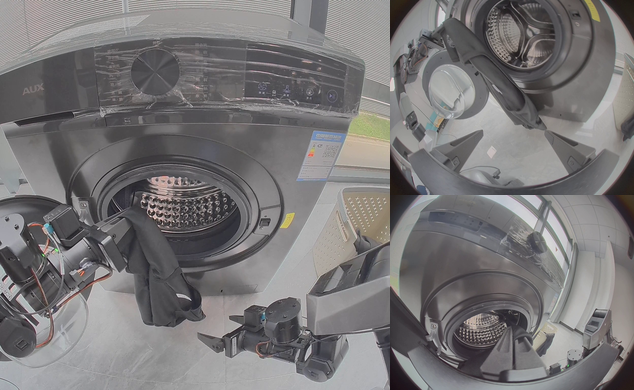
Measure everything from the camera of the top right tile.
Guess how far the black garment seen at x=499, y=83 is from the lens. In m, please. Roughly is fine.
I'd say 0.15 m.
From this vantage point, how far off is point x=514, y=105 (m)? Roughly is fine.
0.17 m, roughly.
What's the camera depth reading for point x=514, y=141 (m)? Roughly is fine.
Looks like 0.41 m.
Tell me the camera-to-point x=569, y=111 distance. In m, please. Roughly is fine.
Maybe 0.24 m.
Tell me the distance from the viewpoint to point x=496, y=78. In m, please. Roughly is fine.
I'd estimate 0.14 m.
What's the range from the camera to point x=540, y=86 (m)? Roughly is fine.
Its depth is about 0.25 m.
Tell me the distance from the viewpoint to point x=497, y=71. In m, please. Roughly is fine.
Roughly 0.14 m from the viewpoint.
